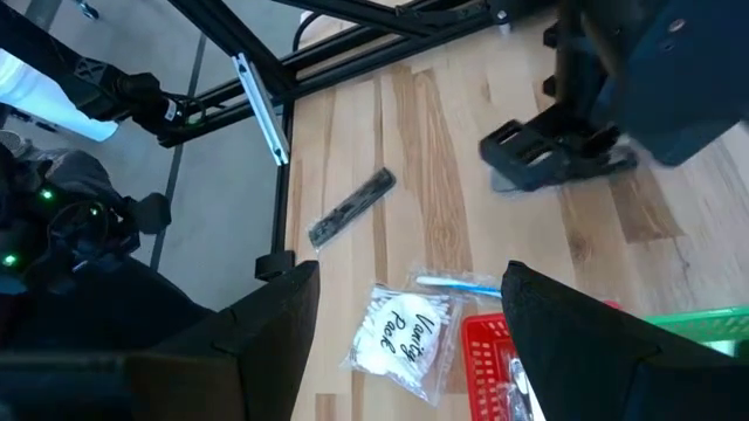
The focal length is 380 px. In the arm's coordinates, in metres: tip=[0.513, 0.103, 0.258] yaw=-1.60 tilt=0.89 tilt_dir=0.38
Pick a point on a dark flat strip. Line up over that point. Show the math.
Dark flat strip: pixel (350, 209)
Where the gripper would land: (524, 349)
Offset right in the picture ≈ -0.172 m
Offset up in the picture ≈ 0.163 m
Picture right, in the arm's axes = (cos(yaw), sin(yaw)) = (cos(-1.60), sin(-1.60)) = (-0.029, -1.000)
Picture up, in the arm's axes = (-sin(yaw), cos(yaw)) = (1.000, -0.029)
Move = offset right × picture right + offset up × picture up = -0.172 × (-0.029, -1.000) + 0.163 × (1.000, -0.029) = (0.168, 0.167) m
Target = tip + move = (0.513, 0.103) + (0.168, 0.167) = (0.681, 0.270) m
Length of the move = √(0.168² + 0.167²) = 0.237 m
Lined up already (within 0.02 m)? 0.237 ≥ 0.02, so no
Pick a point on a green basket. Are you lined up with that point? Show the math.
Green basket: pixel (702, 322)
Where the gripper would land: (524, 349)
Offset right in the picture ≈ 0.116 m
Offset up in the picture ≈ 0.007 m
Picture right, in the arm's axes = (cos(yaw), sin(yaw)) = (cos(-1.60), sin(-1.60)) = (-0.029, -1.000)
Picture up, in the arm's axes = (-sin(yaw), cos(yaw)) = (1.000, -0.029)
Move = offset right × picture right + offset up × picture up = 0.116 × (-0.029, -1.000) + 0.007 × (1.000, -0.029) = (0.004, -0.116) m
Target = tip + move = (0.513, 0.103) + (0.004, -0.116) = (0.517, -0.013) m
Length of the move = √(0.004² + (-0.116)²) = 0.116 m
Lined up (within 0.02 m)? 0.116 ≥ 0.02, so no
